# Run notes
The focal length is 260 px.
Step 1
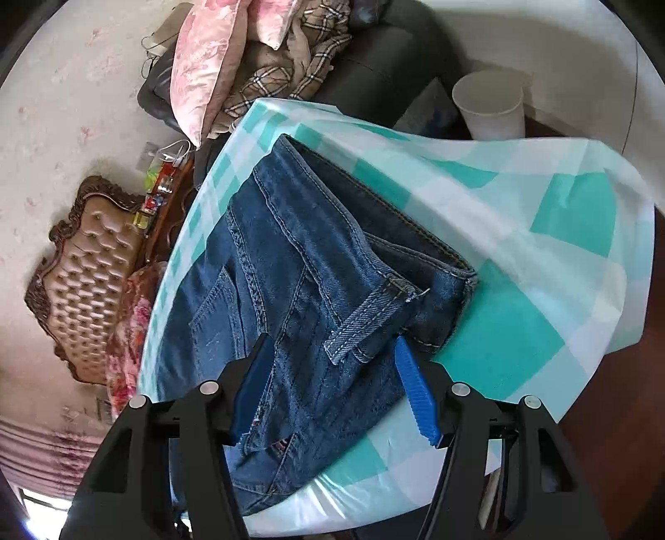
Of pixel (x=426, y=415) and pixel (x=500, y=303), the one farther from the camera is pixel (x=500, y=303).
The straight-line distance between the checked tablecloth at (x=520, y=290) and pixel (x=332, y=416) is 4.6 inches.
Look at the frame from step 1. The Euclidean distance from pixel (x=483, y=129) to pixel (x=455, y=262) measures 29.4 inches.
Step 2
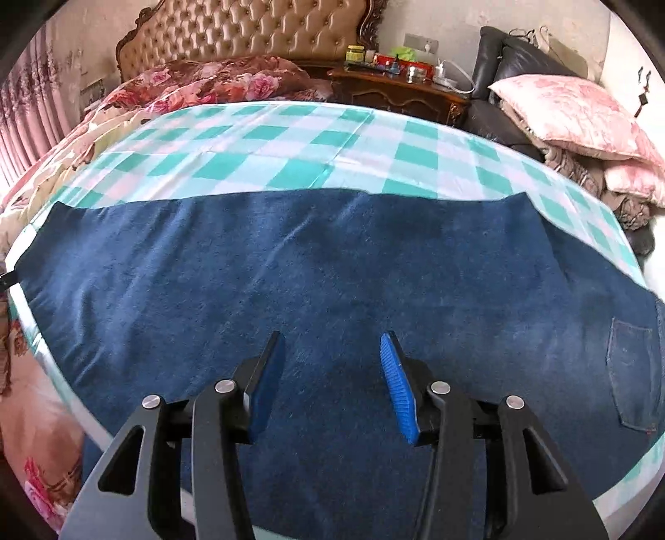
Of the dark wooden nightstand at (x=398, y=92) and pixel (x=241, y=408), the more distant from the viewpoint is the dark wooden nightstand at (x=398, y=92).
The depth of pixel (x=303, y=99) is 32.9 inches.
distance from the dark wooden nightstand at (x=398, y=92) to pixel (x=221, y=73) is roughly 28.3 inches
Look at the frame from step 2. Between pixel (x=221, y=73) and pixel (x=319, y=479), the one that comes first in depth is pixel (x=319, y=479).
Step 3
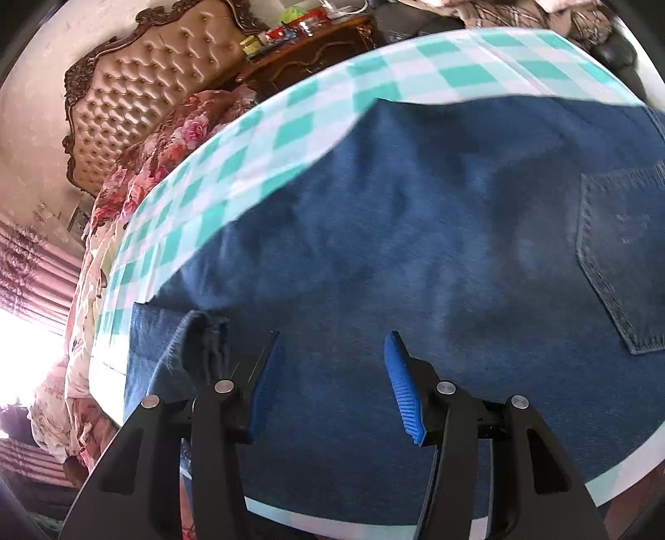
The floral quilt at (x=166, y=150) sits 29.3 inches from the camera.
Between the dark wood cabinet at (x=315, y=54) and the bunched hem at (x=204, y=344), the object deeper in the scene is the dark wood cabinet.
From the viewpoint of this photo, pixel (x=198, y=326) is 7.5 inches away.
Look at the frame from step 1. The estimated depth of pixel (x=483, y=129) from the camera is 22.9 inches.
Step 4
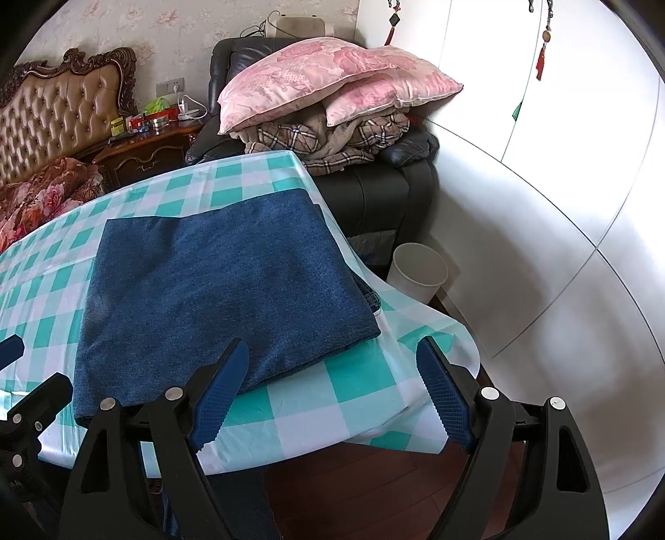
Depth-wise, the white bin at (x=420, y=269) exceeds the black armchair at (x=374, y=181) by 7.7 inches.
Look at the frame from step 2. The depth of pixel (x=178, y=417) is 2.4 inches.
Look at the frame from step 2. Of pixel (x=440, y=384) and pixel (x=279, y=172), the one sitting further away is pixel (x=279, y=172).
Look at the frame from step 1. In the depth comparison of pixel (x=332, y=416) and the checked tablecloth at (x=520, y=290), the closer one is the checked tablecloth at (x=520, y=290).
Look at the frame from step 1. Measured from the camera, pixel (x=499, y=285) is 3.9 inches away.
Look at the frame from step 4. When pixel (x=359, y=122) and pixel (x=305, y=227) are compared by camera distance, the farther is pixel (x=359, y=122).
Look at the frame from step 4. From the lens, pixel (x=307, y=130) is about 27.2 inches away.
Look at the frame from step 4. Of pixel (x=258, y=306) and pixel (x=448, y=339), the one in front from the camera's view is pixel (x=258, y=306).
